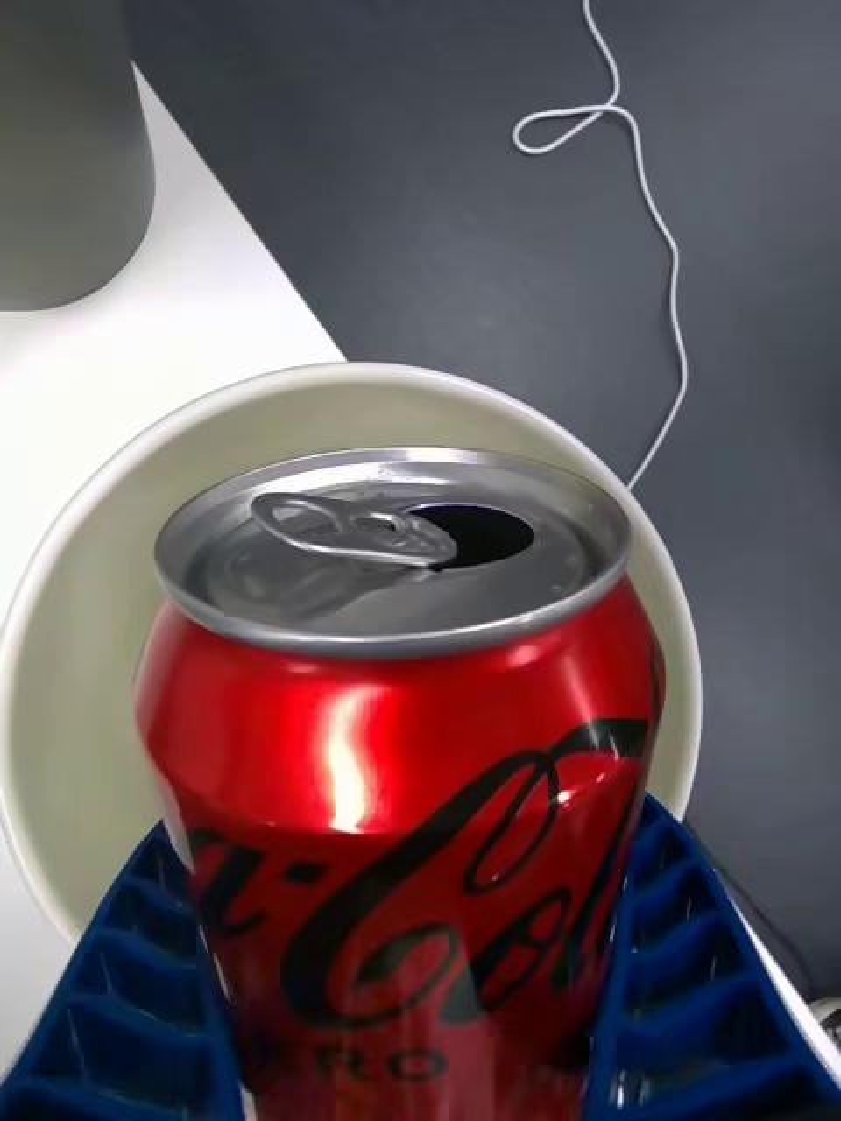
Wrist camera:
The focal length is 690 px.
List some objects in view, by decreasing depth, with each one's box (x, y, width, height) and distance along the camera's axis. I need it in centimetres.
1. gray cylindrical container: [0, 0, 154, 310], 29.6 cm
2. white bowl: [0, 363, 701, 578], 21.4 cm

